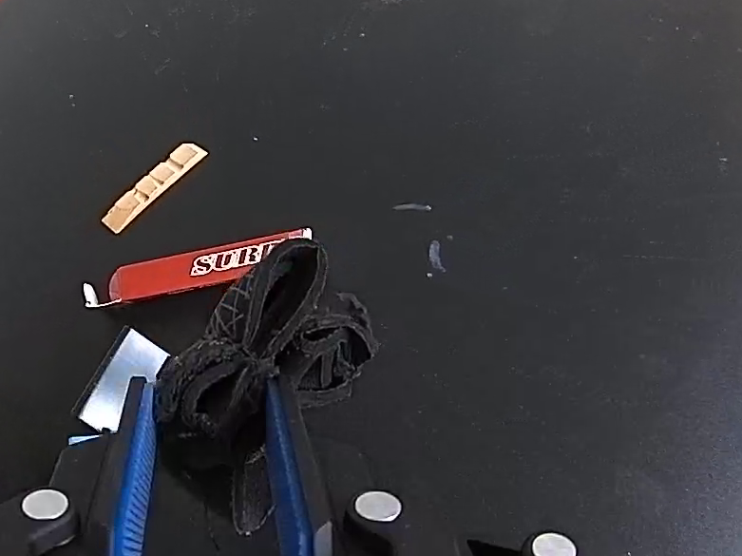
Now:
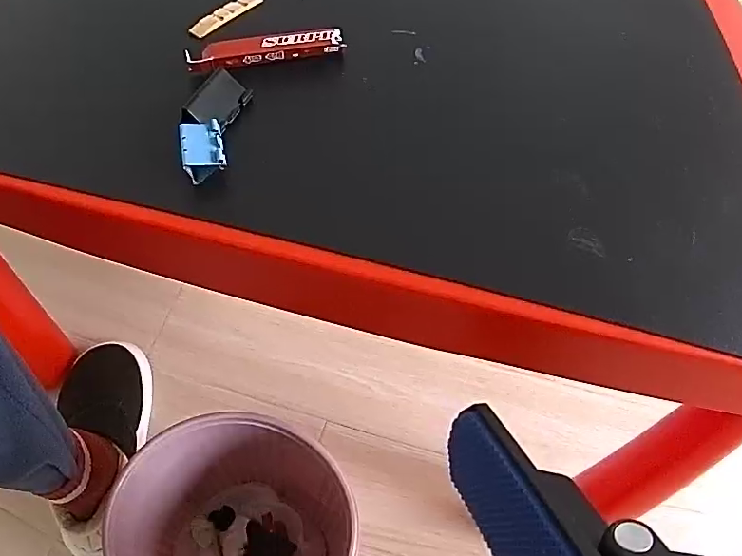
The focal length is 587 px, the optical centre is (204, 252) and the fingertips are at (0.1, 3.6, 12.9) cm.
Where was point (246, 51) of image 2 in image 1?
[170, 286]
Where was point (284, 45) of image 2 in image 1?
[225, 269]
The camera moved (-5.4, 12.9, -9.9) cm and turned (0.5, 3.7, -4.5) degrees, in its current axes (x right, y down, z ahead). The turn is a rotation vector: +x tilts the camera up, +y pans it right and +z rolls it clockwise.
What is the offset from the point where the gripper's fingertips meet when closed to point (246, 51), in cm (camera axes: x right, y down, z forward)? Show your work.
Match in image 1: (170, 286)
Lens distortion: small
Without the rotation = (170, 286) rotated by (-0.5, -3.7, 4.5) degrees = (129, 287)
Disparity in y = 287 - 51 = 236 px
Pixels from centre = 287 - 252 = 35 px
Depth = (focal length * move down - pixels from centre * move ahead) / disparity = (587 * 12.9 - 35 * (-9.9)) / 236 = (7572.3 - (-346.5)) / 236 = 7918.8 / 236 = 33.6 cm
Right of the camera ~ 2.5 cm
Down from the camera ~ -12.0 cm
From the fingertips = (right, down, depth) - fingertips = (2.5, -12.0, 33.6) - (0.1, 3.6, 12.9) = (2.4, -15.6, 20.7) cm
Would closing now pinch that exact spot? no
